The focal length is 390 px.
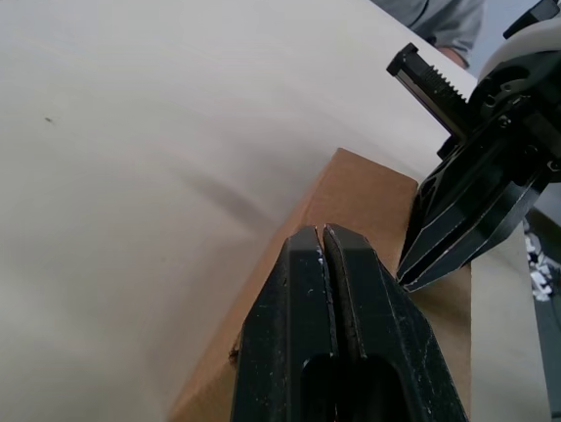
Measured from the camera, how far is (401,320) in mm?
62

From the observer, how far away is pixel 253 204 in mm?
206

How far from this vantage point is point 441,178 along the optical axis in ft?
0.449

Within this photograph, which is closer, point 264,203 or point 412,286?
point 412,286

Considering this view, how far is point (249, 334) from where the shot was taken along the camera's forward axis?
6.2 cm

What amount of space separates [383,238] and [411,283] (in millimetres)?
17

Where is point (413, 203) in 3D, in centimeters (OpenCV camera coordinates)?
(4.7, -0.3, 13.5)

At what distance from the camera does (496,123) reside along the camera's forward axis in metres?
0.140

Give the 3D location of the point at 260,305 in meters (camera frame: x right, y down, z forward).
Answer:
(-0.003, 0.016, 0.067)

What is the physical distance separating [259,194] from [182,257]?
0.206 feet

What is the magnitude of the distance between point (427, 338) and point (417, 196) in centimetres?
8.6

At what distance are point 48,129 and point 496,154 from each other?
193mm

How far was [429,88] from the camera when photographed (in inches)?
6.23

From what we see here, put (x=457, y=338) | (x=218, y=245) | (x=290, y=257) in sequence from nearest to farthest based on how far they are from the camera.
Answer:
(x=290, y=257), (x=457, y=338), (x=218, y=245)

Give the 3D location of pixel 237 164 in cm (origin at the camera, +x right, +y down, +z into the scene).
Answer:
(-2.5, -2.7, 22.0)

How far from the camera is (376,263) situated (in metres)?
0.071

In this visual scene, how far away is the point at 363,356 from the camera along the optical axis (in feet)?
0.186

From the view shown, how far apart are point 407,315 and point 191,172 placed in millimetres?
160

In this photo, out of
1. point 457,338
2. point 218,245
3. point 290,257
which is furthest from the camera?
point 218,245

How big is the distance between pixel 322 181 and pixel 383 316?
0.076 m

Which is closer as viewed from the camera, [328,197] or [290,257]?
[290,257]

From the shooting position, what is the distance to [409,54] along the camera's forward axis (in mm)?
162

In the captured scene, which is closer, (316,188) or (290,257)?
(290,257)
